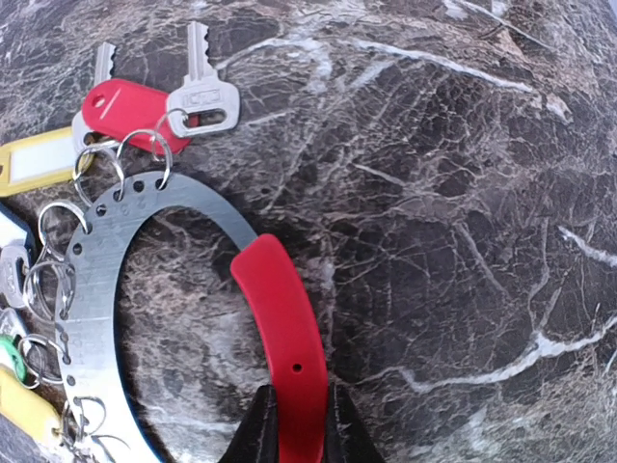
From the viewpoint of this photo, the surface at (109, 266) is 9.8 cm away.
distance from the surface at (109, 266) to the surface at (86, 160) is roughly 4.1 cm
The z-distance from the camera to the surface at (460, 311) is 10.0 cm.
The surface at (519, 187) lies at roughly 10.4 cm from the camera.
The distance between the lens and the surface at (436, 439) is 9.5 cm.
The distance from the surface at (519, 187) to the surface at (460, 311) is 5.2 cm.
